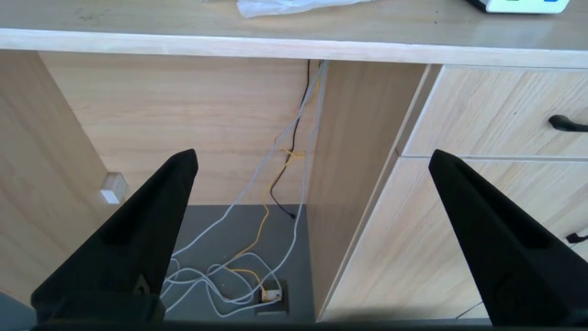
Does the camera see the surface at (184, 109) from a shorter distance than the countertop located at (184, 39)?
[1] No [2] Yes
1
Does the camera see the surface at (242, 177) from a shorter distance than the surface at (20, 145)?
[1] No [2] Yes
1
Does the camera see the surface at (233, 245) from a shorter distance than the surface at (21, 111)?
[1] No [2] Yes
1
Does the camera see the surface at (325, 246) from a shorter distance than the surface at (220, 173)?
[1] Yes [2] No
1
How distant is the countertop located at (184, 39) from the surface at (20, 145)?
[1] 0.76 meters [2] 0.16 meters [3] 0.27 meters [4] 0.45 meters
1
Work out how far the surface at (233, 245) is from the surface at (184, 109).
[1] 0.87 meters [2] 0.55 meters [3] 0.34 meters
2
